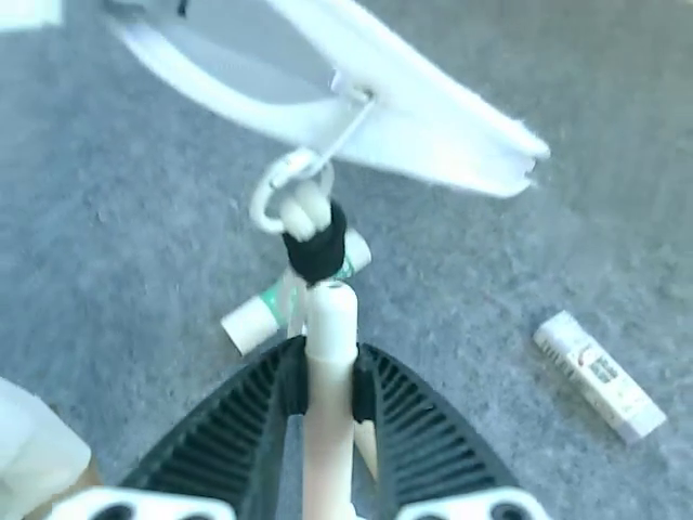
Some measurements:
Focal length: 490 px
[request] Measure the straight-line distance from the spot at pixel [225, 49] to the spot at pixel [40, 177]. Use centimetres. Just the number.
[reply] 22.7
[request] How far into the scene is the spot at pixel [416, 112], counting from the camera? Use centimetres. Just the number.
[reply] 11.9
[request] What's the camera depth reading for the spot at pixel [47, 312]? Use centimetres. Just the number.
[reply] 24.8
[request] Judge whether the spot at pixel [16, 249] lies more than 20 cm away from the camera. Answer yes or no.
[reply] Yes
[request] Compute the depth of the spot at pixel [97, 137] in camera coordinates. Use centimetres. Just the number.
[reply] 31.4
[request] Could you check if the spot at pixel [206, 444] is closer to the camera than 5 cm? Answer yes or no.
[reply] No
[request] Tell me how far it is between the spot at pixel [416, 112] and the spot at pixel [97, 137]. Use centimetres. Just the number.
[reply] 27.0
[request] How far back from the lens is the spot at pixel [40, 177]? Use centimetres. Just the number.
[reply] 29.7
